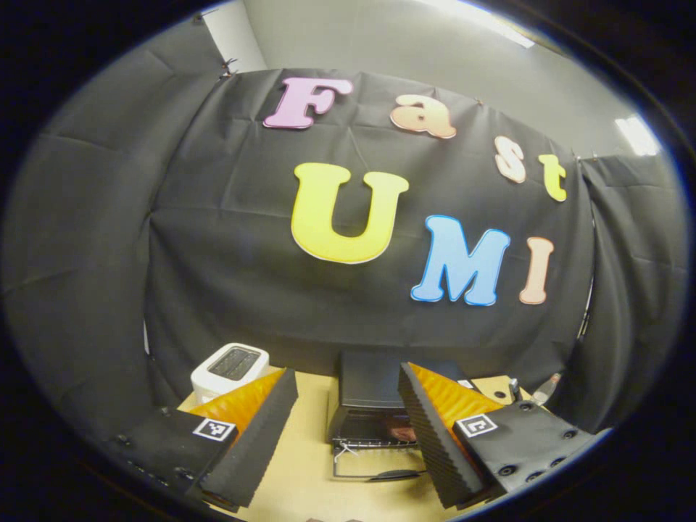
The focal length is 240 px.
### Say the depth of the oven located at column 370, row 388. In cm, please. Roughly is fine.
Roughly 41 cm.

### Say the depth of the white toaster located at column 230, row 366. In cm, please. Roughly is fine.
Roughly 43 cm.

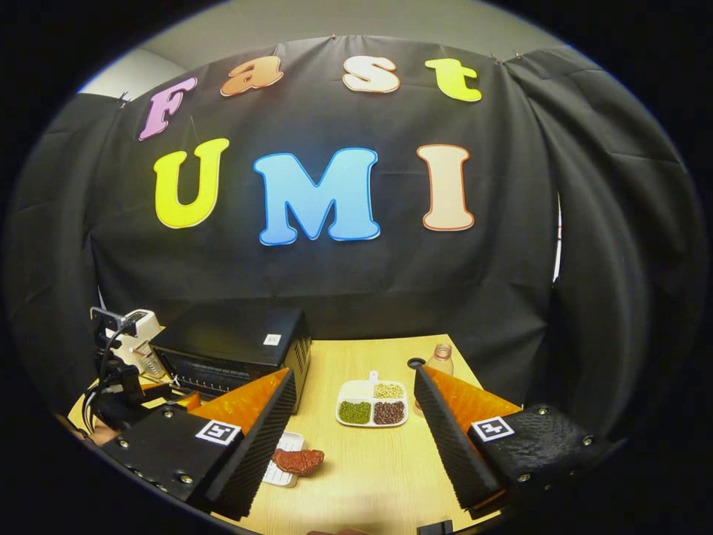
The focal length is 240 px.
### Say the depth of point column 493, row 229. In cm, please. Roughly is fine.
Roughly 62 cm.

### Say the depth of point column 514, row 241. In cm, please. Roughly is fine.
Roughly 61 cm.

